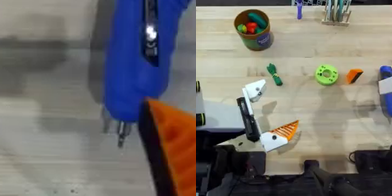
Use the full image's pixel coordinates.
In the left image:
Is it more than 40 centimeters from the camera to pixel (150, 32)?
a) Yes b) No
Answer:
b
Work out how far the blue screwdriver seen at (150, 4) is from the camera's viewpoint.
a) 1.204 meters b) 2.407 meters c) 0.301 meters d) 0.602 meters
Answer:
c
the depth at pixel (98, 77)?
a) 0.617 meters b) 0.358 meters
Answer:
b
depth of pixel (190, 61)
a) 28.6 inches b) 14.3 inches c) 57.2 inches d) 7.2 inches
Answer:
b
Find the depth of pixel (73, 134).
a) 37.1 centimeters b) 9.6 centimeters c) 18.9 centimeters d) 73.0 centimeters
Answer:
a
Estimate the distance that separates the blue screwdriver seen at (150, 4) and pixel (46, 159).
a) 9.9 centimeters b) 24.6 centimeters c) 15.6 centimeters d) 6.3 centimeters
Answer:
c
